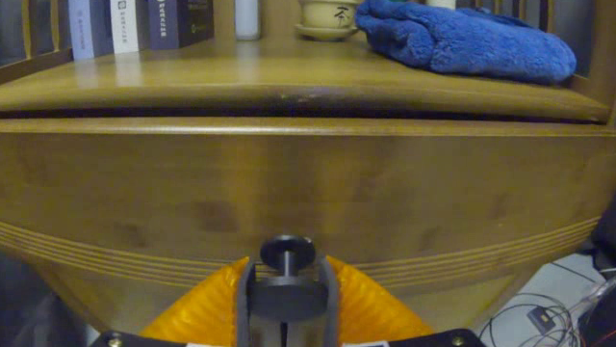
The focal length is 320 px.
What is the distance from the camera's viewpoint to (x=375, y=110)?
0.15 metres

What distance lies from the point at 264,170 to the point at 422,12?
0.17 m

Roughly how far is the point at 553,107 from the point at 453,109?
87 millimetres

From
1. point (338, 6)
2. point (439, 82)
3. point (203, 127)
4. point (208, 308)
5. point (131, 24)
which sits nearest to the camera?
point (208, 308)

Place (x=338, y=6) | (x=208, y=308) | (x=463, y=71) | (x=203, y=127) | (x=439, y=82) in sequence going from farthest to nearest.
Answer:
(x=338, y=6)
(x=463, y=71)
(x=439, y=82)
(x=203, y=127)
(x=208, y=308)

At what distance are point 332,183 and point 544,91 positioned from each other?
0.626ft

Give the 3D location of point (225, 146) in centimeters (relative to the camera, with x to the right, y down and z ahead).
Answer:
(-3.5, -1.3, 13.1)

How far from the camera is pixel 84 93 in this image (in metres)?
0.14

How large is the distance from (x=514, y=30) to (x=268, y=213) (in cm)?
23.4

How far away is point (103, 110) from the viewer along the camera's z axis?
0.14 m

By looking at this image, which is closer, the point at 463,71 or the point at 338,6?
the point at 463,71

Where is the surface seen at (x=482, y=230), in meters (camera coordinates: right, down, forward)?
(0.112, 0.045, 0.178)

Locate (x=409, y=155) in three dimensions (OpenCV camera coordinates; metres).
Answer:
(0.049, -0.009, 0.145)

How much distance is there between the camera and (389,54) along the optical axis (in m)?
0.24

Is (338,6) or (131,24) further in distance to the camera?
(338,6)

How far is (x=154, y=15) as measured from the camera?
27.5 cm

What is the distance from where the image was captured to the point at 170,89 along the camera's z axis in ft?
0.47

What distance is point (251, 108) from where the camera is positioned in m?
0.15

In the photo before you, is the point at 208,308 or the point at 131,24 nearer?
the point at 208,308

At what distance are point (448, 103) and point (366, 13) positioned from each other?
19.4 cm

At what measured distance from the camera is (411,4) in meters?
0.21

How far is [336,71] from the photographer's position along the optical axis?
18.0cm

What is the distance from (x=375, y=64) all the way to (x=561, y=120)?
0.479 ft
